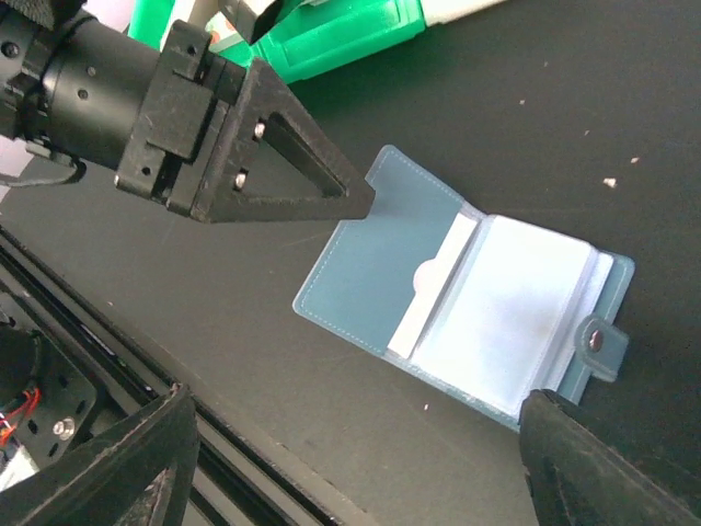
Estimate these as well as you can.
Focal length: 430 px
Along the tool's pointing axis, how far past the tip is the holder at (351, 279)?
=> 13.2 cm
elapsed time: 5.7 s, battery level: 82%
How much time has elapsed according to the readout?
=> 5.7 s
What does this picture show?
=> An open blue-grey card wallet with clear plastic sleeves lies on a dark surface, with black robot grippers around it.
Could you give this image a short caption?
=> Open card wallet beneath robot grippers
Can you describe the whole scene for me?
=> A dark tabletop holds an open blue-grey wallet with stitched edges, clear sleeves and a snap tab. A black robotic gripper reaches in from the upper left, and two more dark fingers show along the bottom edge. Bright green and white items sit at the top, and small pale crumbs are scattered on the table.
